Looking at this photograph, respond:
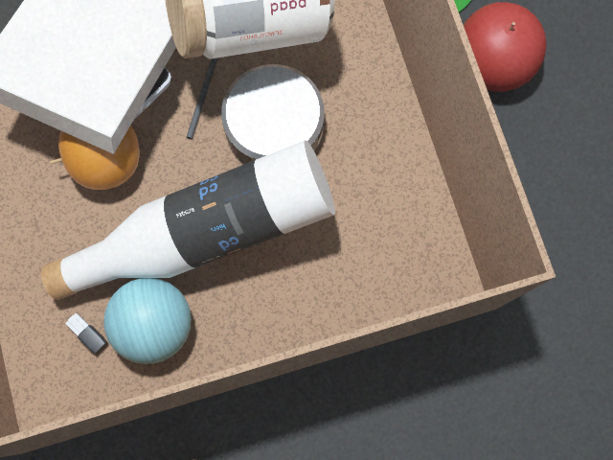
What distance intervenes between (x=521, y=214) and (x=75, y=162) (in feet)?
1.120

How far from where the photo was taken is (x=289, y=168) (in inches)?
23.67

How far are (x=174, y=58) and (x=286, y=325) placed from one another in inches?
9.97

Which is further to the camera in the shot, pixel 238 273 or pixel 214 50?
pixel 238 273

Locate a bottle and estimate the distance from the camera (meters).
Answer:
(203, 222), 0.612 meters

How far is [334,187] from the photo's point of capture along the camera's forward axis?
70.8cm

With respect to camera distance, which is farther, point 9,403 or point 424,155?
point 424,155

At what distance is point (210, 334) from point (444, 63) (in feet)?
0.928

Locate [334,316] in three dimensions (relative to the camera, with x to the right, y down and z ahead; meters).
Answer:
(0.023, 0.071, 0.685)

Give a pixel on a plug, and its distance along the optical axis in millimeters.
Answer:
(87, 333), 670 millimeters

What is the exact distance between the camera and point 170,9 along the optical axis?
63.2 cm

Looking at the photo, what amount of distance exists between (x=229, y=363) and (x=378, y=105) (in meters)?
0.253

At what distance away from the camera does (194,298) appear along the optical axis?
0.688 m

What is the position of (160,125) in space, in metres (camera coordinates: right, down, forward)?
(-0.126, -0.090, 0.720)

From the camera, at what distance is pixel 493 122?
0.545 metres

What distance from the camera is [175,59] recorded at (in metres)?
0.733

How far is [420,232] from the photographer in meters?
0.700

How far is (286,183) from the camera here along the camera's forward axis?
0.600m
